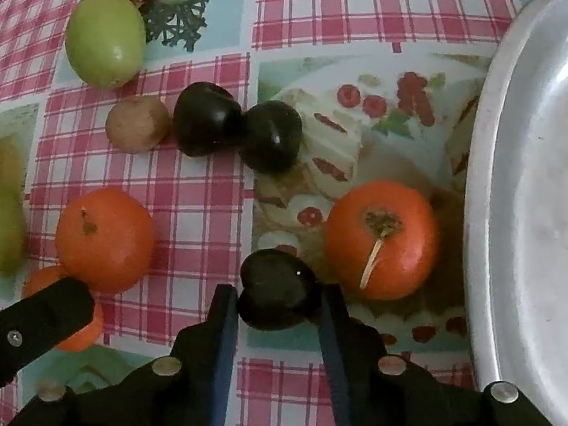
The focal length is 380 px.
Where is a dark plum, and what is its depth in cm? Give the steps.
Position in the image: (278, 289)
Endpoints: (279, 249), (279, 330)
Size in pixels = 330 − 249 = 81 px
True size ≈ 2.6 cm
Depth = focal length × true size / size in pixels = 380 × 2.6 / 81 = 12.2 cm
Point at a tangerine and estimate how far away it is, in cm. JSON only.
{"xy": [381, 238], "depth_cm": 9.8}
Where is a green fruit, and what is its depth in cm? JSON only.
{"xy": [104, 38], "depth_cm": 13.9}
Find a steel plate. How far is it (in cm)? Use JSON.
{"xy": [509, 120], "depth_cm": 10.2}
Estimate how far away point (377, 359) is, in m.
0.081
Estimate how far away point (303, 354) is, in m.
0.127
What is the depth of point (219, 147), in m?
0.136
